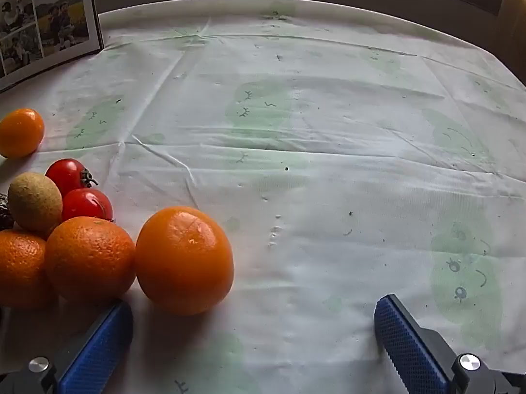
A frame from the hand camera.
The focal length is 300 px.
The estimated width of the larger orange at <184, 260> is 3.5 centimetres.
